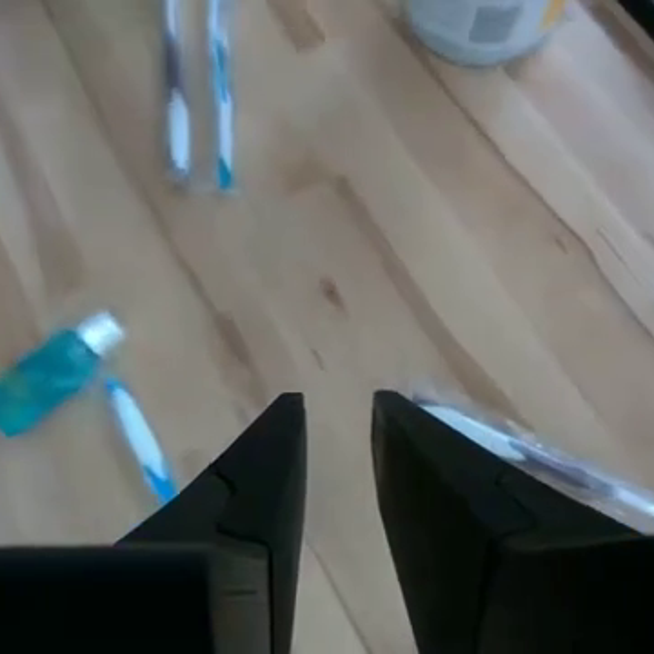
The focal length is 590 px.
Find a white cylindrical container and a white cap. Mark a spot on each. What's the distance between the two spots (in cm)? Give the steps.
White cylindrical container: pixel (480, 33), depth ≈ 37.0 cm
White cap: pixel (100, 329), depth ≈ 35.5 cm
Offset in the image plane ≈ 29.8 cm
Depth offset = 37.0 - 35.5 = 1.5 cm
Distance = √(offset in the image plane² + depth offset²) = √(29.8² + 1.5²) = 29.8 cm
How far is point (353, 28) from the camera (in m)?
0.42
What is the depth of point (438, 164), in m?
0.38
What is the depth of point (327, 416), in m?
0.34
